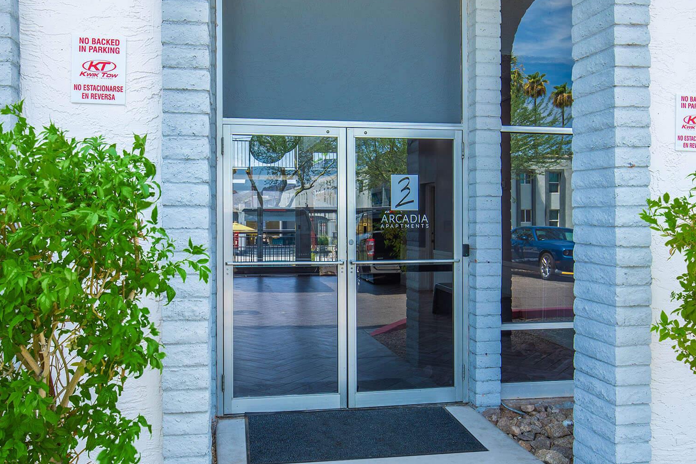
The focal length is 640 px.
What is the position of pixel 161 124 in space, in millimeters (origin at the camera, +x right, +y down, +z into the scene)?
(-953, -548, 3263)

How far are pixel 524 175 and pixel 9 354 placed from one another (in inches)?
182

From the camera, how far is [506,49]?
18.6 feet

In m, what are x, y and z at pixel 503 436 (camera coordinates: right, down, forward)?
(1.14, 1.50, 4.80)

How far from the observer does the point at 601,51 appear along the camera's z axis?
3.73 metres

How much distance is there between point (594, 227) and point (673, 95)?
2.89 ft

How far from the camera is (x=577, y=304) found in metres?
4.01

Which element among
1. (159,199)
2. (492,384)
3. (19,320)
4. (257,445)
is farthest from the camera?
(492,384)

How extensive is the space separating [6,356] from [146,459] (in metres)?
1.41

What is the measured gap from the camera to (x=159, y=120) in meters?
3.29

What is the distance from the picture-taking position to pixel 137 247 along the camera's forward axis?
2355 millimetres

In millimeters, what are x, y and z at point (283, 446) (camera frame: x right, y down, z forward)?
(-460, 1520, 4606)

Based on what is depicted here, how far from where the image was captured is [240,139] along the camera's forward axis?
5278mm

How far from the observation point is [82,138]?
3.24m

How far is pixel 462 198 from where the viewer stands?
18.5 ft

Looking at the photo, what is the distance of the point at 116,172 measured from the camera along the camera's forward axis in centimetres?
223

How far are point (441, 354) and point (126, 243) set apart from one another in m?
3.95

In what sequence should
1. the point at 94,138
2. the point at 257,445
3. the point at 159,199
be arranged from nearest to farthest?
the point at 94,138, the point at 159,199, the point at 257,445

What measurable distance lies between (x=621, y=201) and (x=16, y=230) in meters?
3.03

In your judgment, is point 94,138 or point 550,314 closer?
point 94,138

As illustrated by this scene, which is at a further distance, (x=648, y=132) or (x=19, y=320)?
(x=648, y=132)

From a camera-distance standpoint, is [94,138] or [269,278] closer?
[94,138]

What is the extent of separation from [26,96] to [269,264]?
101 inches
